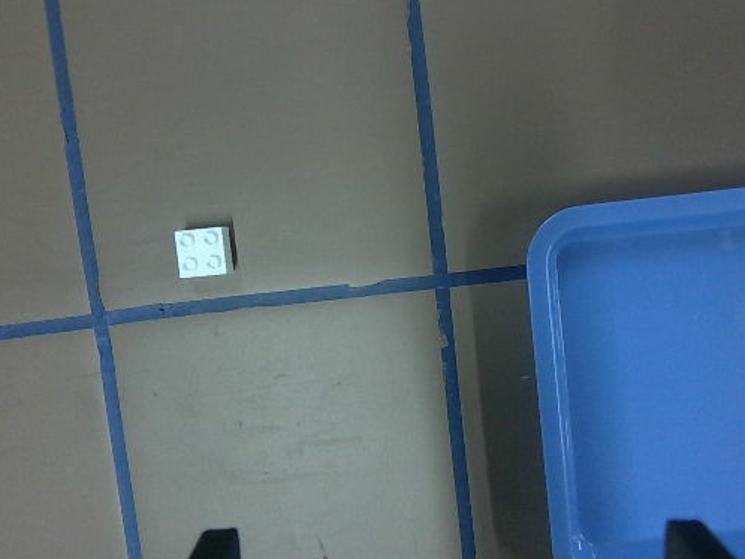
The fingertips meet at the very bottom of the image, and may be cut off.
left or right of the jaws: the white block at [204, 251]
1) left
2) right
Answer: 1
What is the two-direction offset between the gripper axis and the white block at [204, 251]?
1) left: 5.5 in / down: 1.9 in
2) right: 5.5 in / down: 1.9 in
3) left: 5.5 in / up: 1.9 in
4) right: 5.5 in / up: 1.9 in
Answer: 3
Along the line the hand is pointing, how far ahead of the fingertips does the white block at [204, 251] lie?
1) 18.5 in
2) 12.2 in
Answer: 2
